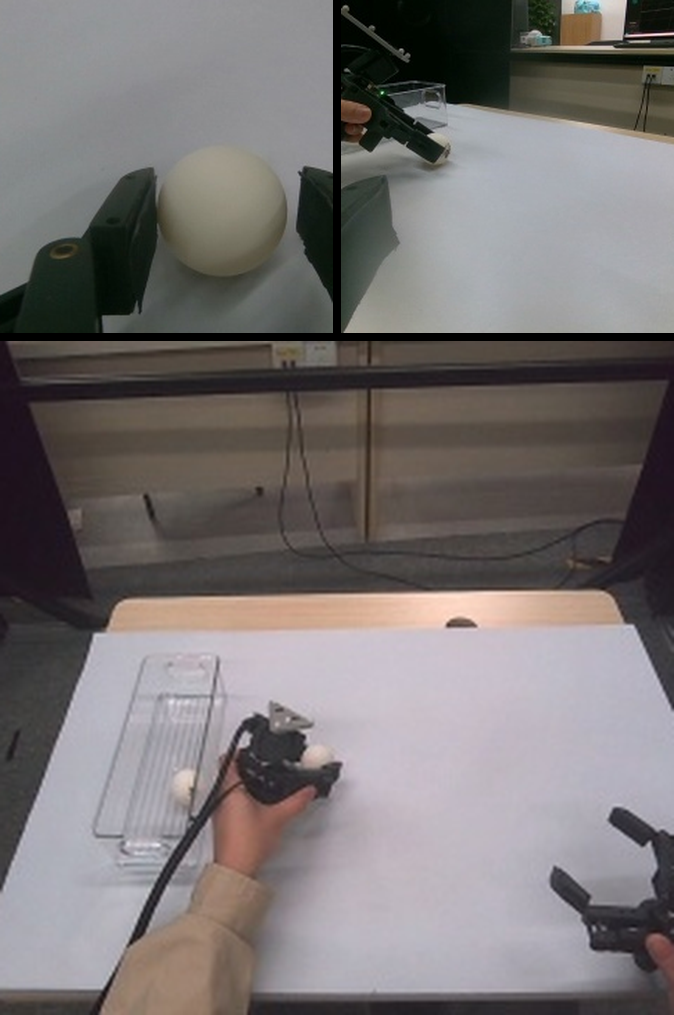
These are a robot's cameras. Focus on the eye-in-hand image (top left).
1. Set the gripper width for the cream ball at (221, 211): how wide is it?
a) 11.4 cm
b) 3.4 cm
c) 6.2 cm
b)
